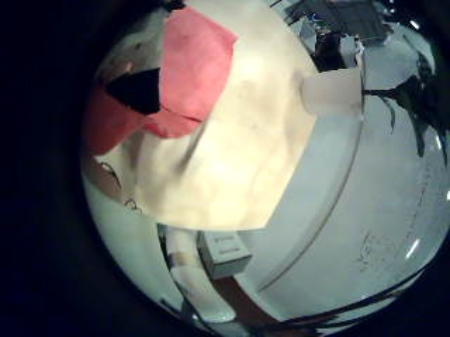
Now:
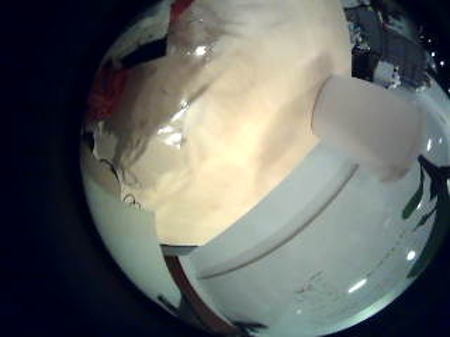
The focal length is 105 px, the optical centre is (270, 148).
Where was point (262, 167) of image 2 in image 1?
[288, 138]
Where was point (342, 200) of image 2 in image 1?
[360, 160]
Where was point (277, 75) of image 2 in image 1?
[280, 92]
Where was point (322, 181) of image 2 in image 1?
[339, 152]
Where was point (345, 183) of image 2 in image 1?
[357, 146]
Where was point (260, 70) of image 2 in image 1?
[274, 93]
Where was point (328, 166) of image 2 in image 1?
[338, 139]
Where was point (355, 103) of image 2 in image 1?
[318, 87]
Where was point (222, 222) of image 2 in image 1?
[276, 189]
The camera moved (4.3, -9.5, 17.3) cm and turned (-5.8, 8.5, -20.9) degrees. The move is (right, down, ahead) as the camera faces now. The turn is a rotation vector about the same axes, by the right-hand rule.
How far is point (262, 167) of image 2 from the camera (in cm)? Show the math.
Match in image 1: (288, 138)
Lens distortion: small
With the camera's turn undone = (288, 138) rotated by (5.8, -8.5, 20.9) degrees = (277, 132)
Shift in y = 132 − 167 = -35 px
Pixels from centre = 132 − 148 = -16 px
Depth = (focal length × move down − pixels from centre × move ahead) ÷ shift = (105 × (-9.5) − (-16) × 17.3) ÷ (-35) = (-997.5 − (-276.8)) ÷ (-35) = -720.7 ÷ (-35) = 20.6 cm
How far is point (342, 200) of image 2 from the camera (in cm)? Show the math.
Match in image 1: (360, 160)
Lens distortion: too large to triangulate
Depth ≈ 53.1 cm
